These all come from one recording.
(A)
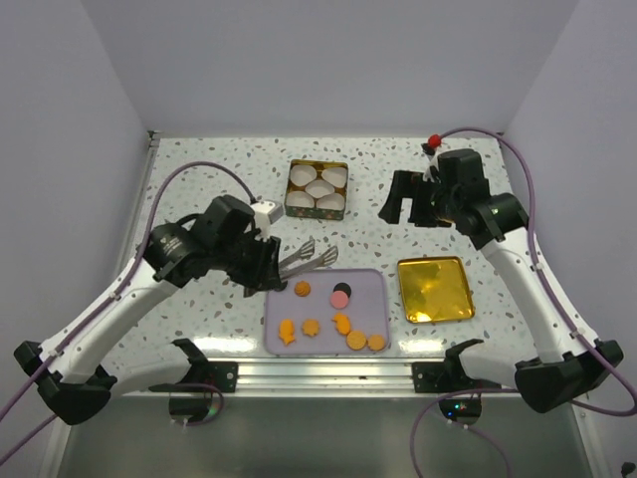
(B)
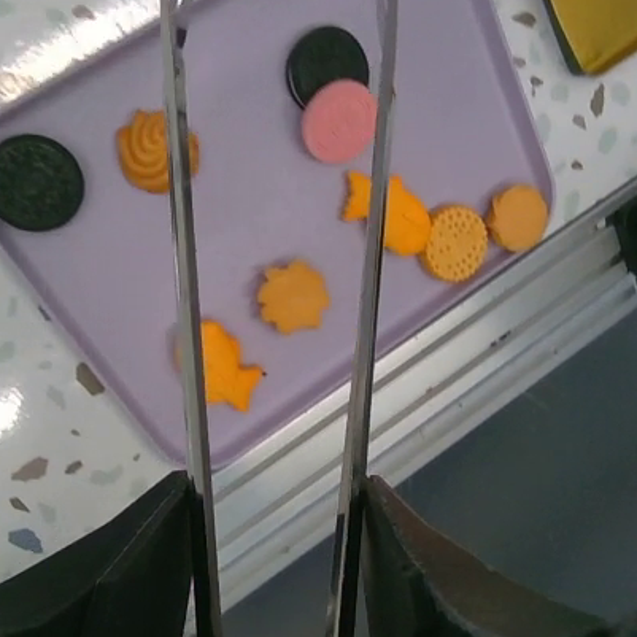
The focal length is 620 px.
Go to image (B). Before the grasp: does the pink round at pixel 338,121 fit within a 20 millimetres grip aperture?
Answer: Nope.
